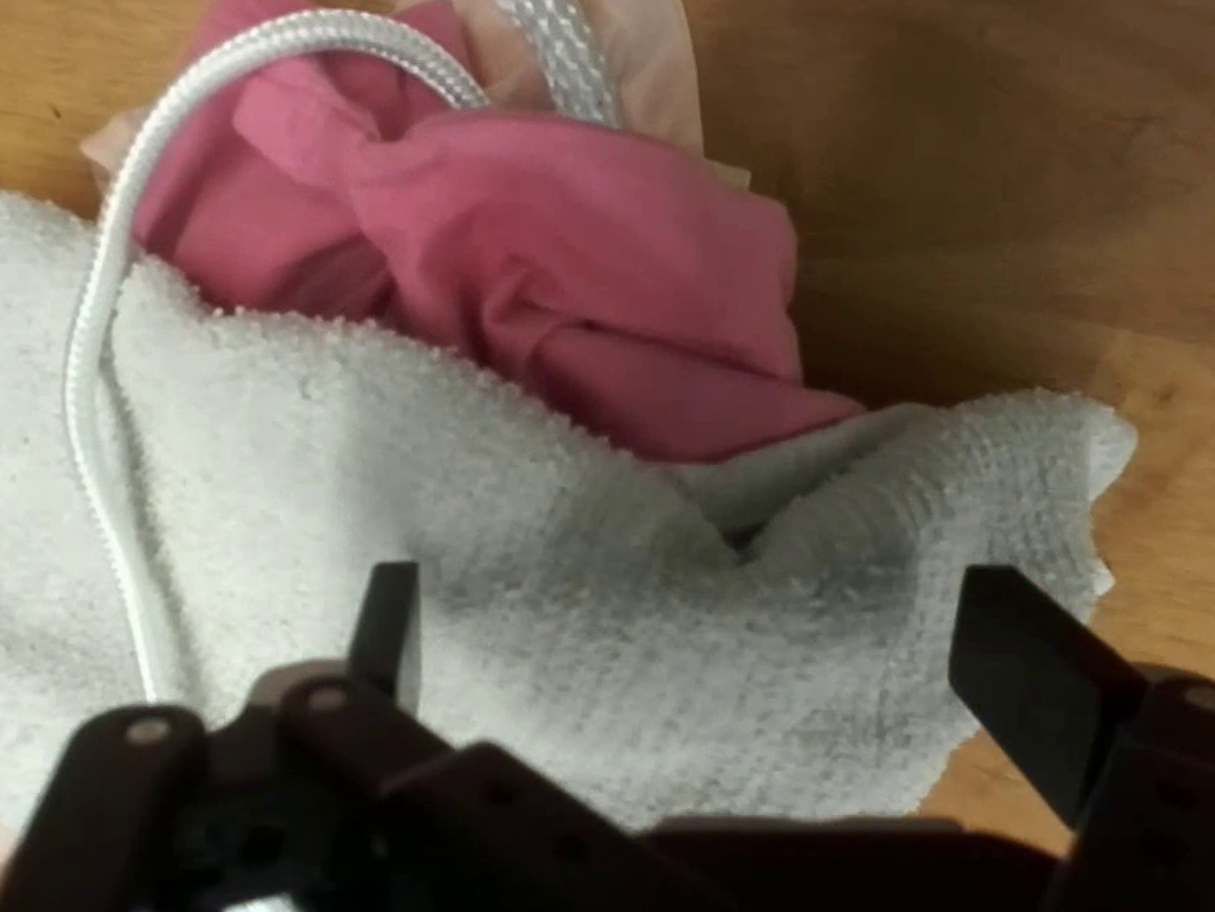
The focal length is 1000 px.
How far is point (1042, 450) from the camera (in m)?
0.188
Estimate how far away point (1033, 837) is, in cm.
30.0
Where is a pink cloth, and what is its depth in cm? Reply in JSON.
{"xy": [554, 264], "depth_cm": 17.0}
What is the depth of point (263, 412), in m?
0.174
